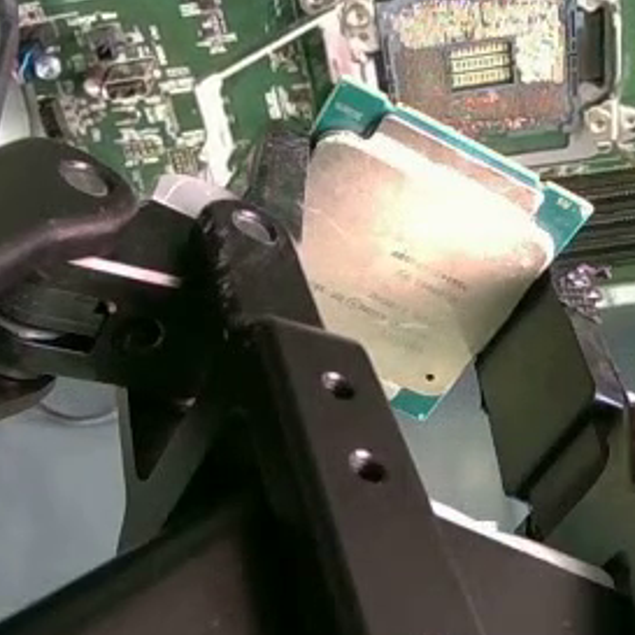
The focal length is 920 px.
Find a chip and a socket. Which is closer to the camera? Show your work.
Chip: at (424, 264), depth ≈ 14.8 cm
Socket: at (482, 54), depth ≈ 28.3 cm
Depths: 14.8 < 28.3
Answer: chip
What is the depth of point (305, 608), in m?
0.070
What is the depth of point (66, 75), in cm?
29.3
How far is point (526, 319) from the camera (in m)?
0.147
